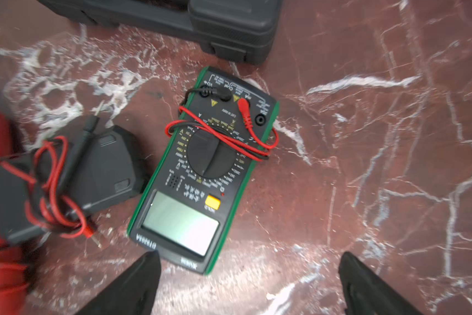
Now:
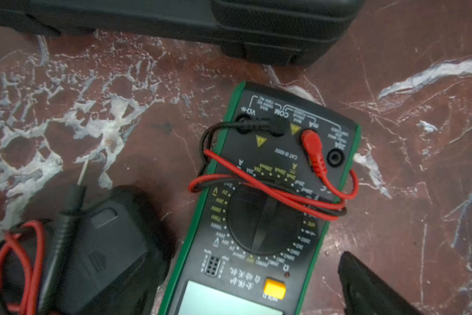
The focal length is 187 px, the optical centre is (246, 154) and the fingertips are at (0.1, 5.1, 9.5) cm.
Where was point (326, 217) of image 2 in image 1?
[252, 157]
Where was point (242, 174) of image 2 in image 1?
[199, 120]
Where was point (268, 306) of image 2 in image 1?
[208, 215]
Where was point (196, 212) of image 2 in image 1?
[167, 145]
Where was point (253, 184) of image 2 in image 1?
[205, 128]
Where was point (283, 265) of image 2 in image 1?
[220, 187]
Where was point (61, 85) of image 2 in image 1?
[91, 58]
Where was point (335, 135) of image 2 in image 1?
[261, 105]
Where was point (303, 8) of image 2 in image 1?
[238, 25]
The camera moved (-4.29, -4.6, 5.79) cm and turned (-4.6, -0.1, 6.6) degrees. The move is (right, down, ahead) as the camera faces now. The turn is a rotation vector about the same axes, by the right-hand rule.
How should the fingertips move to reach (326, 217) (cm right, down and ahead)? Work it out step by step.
Same point in image 1: (252, 157)
Lens distortion: small
Corrected for the turn = (252, 157) rotated by (4.6, 0.1, -6.6) degrees = (252, 141)
Parallax in y = 141 - 217 = -76 px
Pixels from centre = 141 - 154 = -13 px
Depth = (focal length * move down - pixels from centre * move ahead) / parallax = (187 * (-4.6) - (-13) * 5.79) / (-76) = (-860.2 - (-75.27)) / (-76) = -784.93 / (-76) = 10.3 cm
Right of the camera: about 4.4 cm
Down from the camera: about 3.2 cm
From the fingertips = (right, down, depth) - fingertips = (4.4, 3.2, 10.3) - (0.1, 5.1, 9.5) = (4.3, -1.9, 0.8) cm
Would closing now pinch that exact spot? no
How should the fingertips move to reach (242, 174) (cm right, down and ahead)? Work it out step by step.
Same point in image 1: (199, 120)
Lens distortion: small
Corrected for the turn = (199, 120) rotated by (4.6, 0.1, -6.6) degrees = (194, 110)
Parallax in y = 110 - 174 = -64 px
Pixels from centre = 110 - 154 = -44 px
Depth = (focal length * move down - pixels from centre * move ahead) / parallax = (187 * (-4.6) - (-44) * 5.79) / (-64) = (-860.2 - (-254.76)) / (-64) = -605.44 / (-64) = 9.5 cm
Right of the camera = (x - centre x) * depth / focal length = (242 - 246) * 9.5 / 187 = -0.2 cm
Down from the camera = (y - centre y) * depth / focal length = (174 - 154) * 9.5 / 187 = 1.0 cm
From the fingertips = (right, down, depth) - fingertips = (-0.2, 1.0, 9.5) - (0.1, 5.1, 9.5) = (-0.3, -4.1, 0.0) cm
Would closing now pinch that exact spot? no
